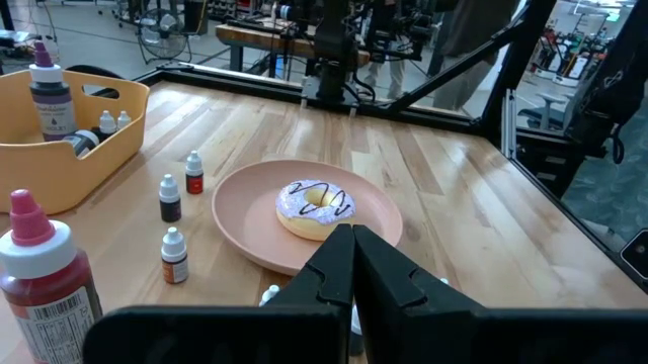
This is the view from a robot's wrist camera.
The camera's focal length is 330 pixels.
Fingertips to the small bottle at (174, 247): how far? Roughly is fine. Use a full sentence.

From the fingertips, the distance to the small bottle at (174, 247) comes to 18 cm.

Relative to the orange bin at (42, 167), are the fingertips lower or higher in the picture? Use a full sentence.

The fingertips are lower in the picture.

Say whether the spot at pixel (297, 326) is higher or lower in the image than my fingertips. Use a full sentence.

In the image, the spot at pixel (297, 326) appears lower than the fingertips.

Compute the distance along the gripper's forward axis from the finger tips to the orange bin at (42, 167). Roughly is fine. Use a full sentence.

The forward distance from the fingertips along the approach axis to the orange bin is 16 cm.

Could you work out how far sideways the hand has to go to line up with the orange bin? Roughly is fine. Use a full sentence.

Lining my fingers up with the orange bin takes a sideways move of 25 cm left.

